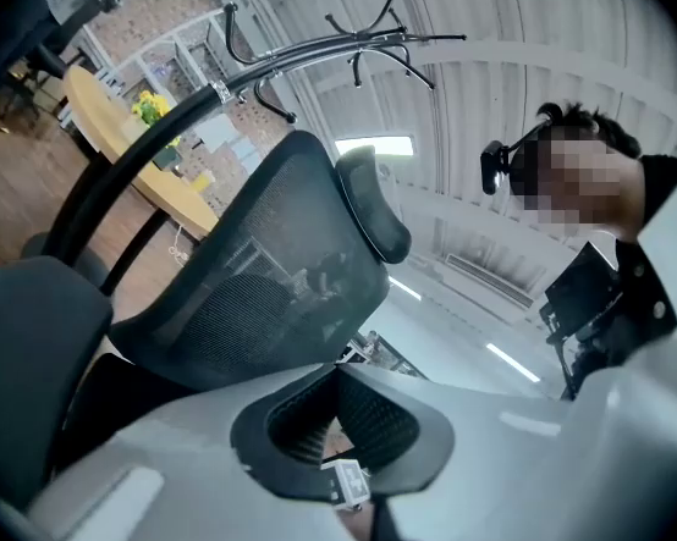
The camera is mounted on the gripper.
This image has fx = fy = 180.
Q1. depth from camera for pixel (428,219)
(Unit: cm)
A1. 240.8

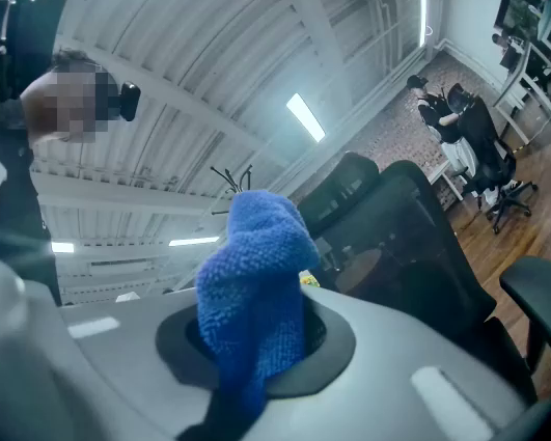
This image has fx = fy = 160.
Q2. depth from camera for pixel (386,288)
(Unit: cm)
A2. 41.0

